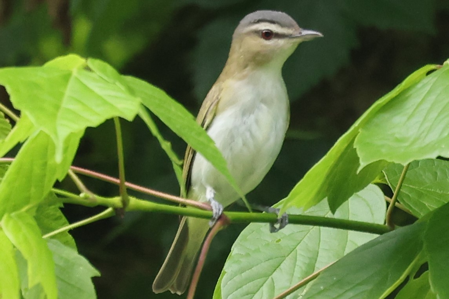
Need the closer of the green leaf located at x=345, y=161 and the spot at x=168, y=111 to the camera.
spot at x=168, y=111
By how much does the camera's distance to the spot at x=379, y=229 exceed its distance to the spot at x=13, y=190? (Unit: cm) Just the number.
7.3
What depth does the camera see the leaf stem located at x=142, y=189 at? (Unit: cm) Just the number.
38.1
60 centimetres: is the spot at x=440, y=213 farther than that from the camera?
no
How far from the camera would you say the green branch located at x=231, y=216 is? (Unit: cm) Just the number.
38.5
How long would a straight line from the leaf stem located at x=142, y=189 to the green leaf located at x=345, y=161 be? (Unit: cm) Just the number.
8.3
